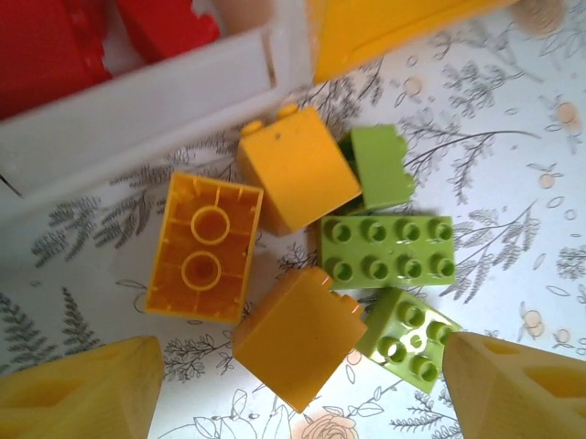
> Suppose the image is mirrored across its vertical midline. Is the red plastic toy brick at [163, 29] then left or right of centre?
right
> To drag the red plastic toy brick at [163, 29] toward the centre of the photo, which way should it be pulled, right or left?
right
